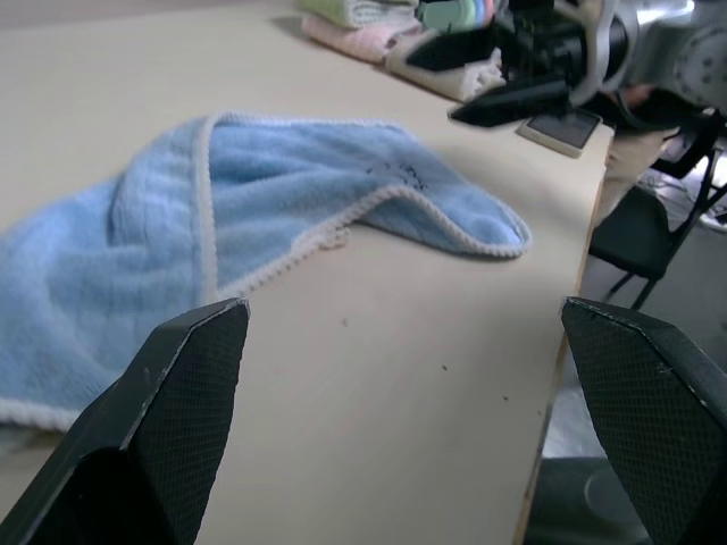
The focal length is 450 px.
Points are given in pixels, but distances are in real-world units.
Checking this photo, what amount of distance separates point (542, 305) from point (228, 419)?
264 mm

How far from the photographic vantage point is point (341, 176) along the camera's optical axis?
312mm

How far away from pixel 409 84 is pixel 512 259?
1.182ft

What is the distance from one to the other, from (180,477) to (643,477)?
0.074 meters

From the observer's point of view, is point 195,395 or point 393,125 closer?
point 195,395

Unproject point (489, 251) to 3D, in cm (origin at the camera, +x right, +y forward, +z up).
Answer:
(9.3, 32.8, 1.7)

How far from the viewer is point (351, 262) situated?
0.293 metres

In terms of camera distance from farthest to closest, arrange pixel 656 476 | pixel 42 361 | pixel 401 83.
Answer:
pixel 401 83, pixel 42 361, pixel 656 476

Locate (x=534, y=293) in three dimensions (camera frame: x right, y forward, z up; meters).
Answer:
(0.122, 0.315, -0.014)

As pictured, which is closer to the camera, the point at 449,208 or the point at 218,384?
the point at 218,384

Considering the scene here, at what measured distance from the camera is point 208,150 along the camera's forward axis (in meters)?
0.301

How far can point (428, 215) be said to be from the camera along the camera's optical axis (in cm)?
31.3

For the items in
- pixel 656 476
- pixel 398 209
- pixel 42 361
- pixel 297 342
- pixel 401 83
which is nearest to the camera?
pixel 656 476

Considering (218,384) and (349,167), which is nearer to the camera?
(218,384)

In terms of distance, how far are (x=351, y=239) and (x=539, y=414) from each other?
16.1 centimetres

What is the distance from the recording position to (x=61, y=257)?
0.225 m

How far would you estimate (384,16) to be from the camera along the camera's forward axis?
0.578 metres

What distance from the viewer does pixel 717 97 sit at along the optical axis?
290 mm

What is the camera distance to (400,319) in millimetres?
264

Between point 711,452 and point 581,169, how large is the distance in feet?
1.711

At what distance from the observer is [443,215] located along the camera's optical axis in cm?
31.6

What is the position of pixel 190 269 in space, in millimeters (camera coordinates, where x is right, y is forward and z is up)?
(-90, 236, 2)

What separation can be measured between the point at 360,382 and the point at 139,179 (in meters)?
0.175
